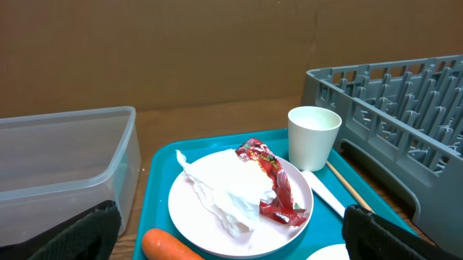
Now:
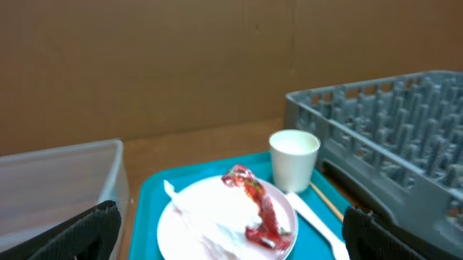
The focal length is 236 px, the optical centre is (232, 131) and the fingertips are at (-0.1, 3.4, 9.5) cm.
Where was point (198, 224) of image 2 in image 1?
[210, 195]
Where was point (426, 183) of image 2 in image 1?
[460, 166]
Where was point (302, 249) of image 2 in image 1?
[316, 226]
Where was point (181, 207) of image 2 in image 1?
[193, 177]
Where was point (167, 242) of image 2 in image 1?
[178, 210]
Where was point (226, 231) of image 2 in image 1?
[239, 202]
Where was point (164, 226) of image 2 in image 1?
[175, 194]
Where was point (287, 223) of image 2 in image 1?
[302, 200]
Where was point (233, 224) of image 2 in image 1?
[247, 196]
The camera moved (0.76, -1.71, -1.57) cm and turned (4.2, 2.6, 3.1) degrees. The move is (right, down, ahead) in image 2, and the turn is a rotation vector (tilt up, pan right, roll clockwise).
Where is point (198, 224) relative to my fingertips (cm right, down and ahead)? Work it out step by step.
Same point in image 1: (210, 195)
Lens distortion: small
Corrected for the turn = (210, 195) rotated by (-4.2, -2.6, -3.1) degrees = (203, 216)
Parallax in y = 216 − 224 = -8 px, too small to triangulate
Depth ≈ 29.5 cm
Right of the camera ≈ -4.2 cm
Down from the camera ≈ 11.8 cm
From the fingertips = (right, down, depth) − fingertips = (-4.2, 11.8, 29.5) − (-0.1, 3.4, 9.5) = (-4.1, 8.4, 20.0) cm
Between the fingers? no
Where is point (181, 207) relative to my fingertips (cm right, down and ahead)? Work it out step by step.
Same point in image 1: (193, 177)
Lens distortion: small
Corrected for the turn = (193, 177) rotated by (-4.2, -2.6, -3.1) degrees = (184, 198)
Parallax in y = 198 − 207 = -9 px, too small to triangulate
Depth ≈ 32.7 cm
Right of the camera ≈ -7.0 cm
Down from the camera ≈ 10.7 cm
From the fingertips = (right, down, depth) − fingertips = (-7.0, 10.7, 32.7) − (-0.1, 3.4, 9.5) = (-6.9, 7.3, 23.2) cm
Between the fingers? no
